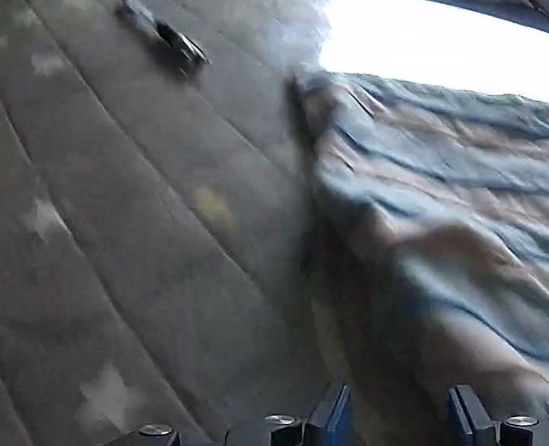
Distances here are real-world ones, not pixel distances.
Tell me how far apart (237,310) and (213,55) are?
0.217 m

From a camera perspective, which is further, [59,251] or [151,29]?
[151,29]

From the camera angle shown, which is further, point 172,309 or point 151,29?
point 151,29

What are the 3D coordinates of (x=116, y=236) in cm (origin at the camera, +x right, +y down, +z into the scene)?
(-7.1, 0.5, 24.4)

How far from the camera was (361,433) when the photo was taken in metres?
0.182

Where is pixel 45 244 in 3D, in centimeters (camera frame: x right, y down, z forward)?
(-10.3, 0.8, 23.6)

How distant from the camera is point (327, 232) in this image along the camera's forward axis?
0.840 ft

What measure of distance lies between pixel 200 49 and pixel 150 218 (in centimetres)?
16.9

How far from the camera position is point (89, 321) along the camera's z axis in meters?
0.209

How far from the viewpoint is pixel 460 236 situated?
0.740 ft

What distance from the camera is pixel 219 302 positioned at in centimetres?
22.2

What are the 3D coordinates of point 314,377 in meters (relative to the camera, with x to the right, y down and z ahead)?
(0.014, 0.056, 0.199)

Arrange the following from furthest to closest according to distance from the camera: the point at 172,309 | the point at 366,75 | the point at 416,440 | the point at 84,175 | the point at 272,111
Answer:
1. the point at 366,75
2. the point at 272,111
3. the point at 84,175
4. the point at 172,309
5. the point at 416,440

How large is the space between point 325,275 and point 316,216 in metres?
0.036

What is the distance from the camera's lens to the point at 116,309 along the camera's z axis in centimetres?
21.5

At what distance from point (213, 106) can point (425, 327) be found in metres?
0.195

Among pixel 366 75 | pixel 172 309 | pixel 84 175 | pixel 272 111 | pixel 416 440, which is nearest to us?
pixel 416 440

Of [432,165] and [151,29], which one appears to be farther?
[151,29]

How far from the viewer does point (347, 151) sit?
11.58 inches

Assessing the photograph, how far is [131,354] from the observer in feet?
0.656

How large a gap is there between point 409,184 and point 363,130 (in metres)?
0.051

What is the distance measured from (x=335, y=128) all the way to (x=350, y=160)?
32 millimetres

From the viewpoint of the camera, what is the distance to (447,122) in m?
0.339
